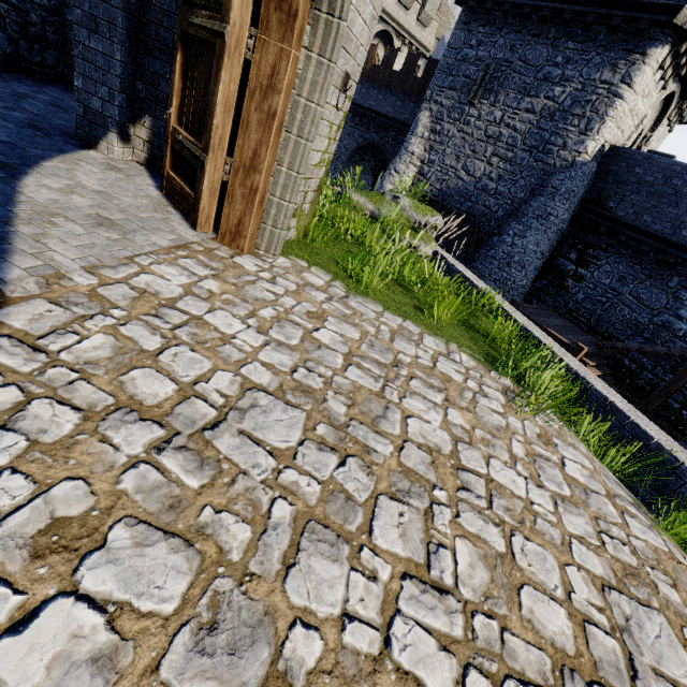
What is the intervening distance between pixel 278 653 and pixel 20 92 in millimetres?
9830

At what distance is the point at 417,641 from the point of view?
1.67 m

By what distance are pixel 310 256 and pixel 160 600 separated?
179 inches

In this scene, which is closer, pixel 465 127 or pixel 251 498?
pixel 251 498

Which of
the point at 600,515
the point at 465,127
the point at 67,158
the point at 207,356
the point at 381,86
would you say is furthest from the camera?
the point at 381,86

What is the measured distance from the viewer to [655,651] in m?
2.08

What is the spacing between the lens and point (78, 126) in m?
5.39

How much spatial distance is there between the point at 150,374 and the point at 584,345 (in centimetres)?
1526

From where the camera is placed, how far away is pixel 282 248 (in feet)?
16.6

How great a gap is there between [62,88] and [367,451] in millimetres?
11196

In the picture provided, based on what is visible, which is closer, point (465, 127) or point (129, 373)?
point (129, 373)

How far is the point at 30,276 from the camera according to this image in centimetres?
260

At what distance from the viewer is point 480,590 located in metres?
1.96

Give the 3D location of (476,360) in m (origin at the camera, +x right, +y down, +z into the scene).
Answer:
(1.76, 0.22, 4.55)

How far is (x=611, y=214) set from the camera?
15.4m

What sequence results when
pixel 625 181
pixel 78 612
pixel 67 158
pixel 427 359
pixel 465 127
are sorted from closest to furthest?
pixel 78 612
pixel 427 359
pixel 67 158
pixel 625 181
pixel 465 127

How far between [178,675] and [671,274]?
64.3ft

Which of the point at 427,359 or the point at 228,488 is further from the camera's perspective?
the point at 427,359

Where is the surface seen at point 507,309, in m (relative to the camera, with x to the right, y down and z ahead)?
(3.58, -0.74, 7.50)

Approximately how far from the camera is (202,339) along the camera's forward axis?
9.14 feet

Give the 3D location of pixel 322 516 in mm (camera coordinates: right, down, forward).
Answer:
(-119, 989, 1959)

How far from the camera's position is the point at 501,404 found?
3.84 m

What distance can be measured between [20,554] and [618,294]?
65.8 ft
